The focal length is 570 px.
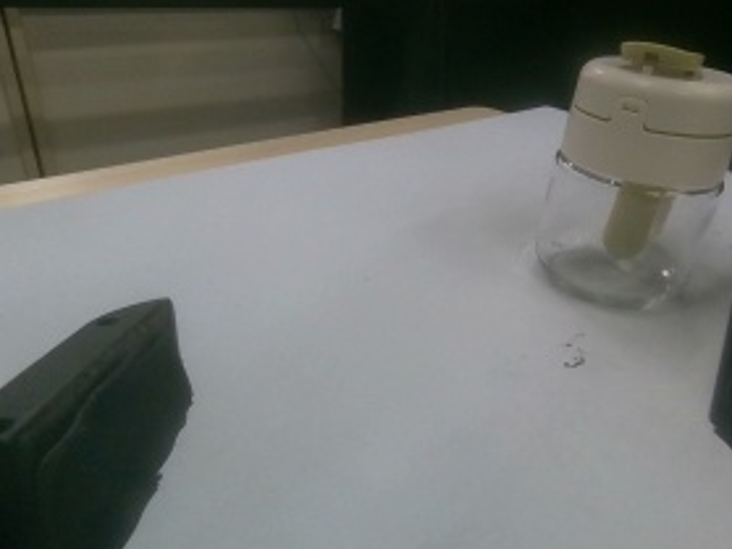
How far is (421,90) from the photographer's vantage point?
1362 mm

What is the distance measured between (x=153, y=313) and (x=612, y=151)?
9.23 inches

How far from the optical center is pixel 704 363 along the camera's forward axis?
257 mm

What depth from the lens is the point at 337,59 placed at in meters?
1.806

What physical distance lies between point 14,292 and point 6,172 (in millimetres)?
1254

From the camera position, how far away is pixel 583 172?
0.274m

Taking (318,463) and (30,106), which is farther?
(30,106)

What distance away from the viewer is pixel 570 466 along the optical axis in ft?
0.654

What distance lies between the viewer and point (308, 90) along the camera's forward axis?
5.871 feet

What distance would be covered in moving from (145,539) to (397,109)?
142.0 cm

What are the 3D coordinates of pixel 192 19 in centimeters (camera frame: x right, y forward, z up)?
(-43.7, 145.7, 64.5)

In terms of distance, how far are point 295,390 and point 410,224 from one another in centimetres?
17.3

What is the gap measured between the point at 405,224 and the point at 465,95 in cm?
93.3

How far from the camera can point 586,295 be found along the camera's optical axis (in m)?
0.295

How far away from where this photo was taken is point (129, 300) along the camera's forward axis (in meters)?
0.275

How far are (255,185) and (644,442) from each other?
11.92 inches

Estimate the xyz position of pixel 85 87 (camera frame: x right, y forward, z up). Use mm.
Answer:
(-661, 1362, 439)

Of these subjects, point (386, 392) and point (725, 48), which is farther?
point (725, 48)

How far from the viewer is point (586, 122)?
26.8cm

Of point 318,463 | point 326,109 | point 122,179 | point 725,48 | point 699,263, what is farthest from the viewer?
point 326,109

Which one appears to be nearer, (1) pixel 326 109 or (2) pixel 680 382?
(2) pixel 680 382

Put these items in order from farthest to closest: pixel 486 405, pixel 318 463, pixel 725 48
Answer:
pixel 725 48, pixel 486 405, pixel 318 463

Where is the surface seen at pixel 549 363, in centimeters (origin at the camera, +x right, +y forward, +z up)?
(8.2, 25.0, -4.0)
